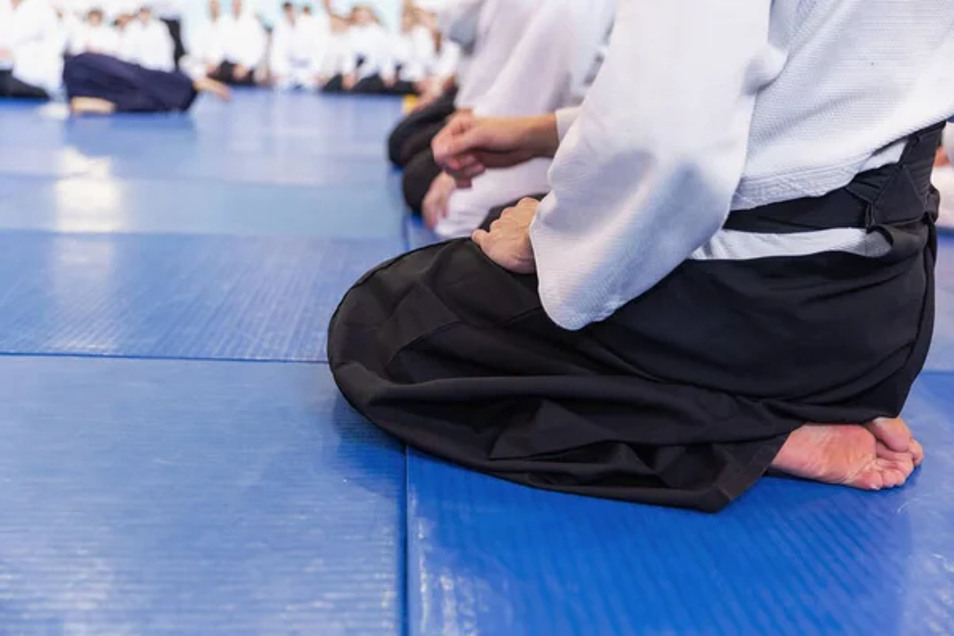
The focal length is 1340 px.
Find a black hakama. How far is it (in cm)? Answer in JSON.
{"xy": [654, 352], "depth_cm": 140.6}
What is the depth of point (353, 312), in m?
1.509
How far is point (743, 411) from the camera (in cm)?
141.0
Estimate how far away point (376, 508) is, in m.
1.372
